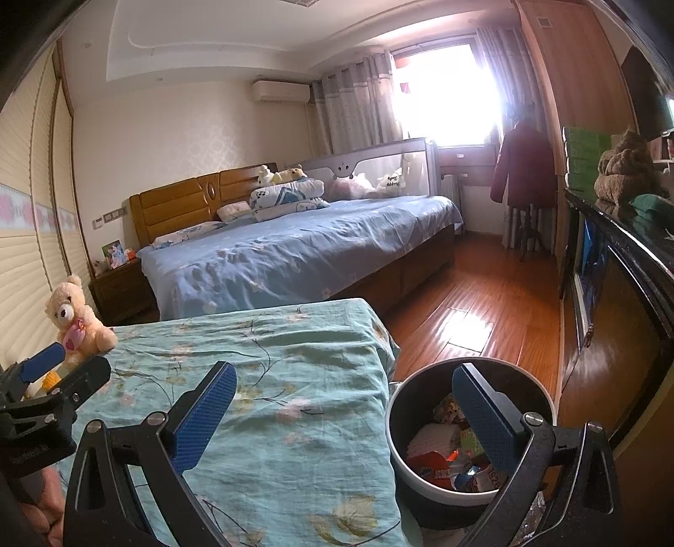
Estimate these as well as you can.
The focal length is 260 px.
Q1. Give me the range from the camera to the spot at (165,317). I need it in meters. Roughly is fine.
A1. About 0.62 meters.

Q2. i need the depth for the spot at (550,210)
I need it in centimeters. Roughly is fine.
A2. About 162 centimeters.

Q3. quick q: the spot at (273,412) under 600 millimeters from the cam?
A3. Yes.

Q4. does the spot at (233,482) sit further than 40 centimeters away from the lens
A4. No.

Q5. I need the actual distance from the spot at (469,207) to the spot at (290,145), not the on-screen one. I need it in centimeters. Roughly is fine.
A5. About 230 centimeters.

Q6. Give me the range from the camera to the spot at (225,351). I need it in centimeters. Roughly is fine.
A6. About 39 centimeters.

